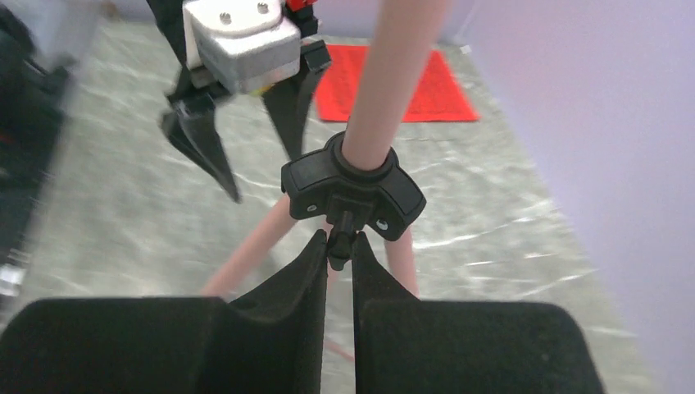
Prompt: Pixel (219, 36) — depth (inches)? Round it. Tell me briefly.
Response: I'd estimate 6in.

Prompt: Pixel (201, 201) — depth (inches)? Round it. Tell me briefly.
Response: I'd estimate 18in.

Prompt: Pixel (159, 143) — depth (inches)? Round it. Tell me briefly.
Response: I'd estimate 19in.

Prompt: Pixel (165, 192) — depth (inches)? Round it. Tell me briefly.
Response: I'd estimate 18in.

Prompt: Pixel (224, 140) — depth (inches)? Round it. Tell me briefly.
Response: I'd estimate 20in.

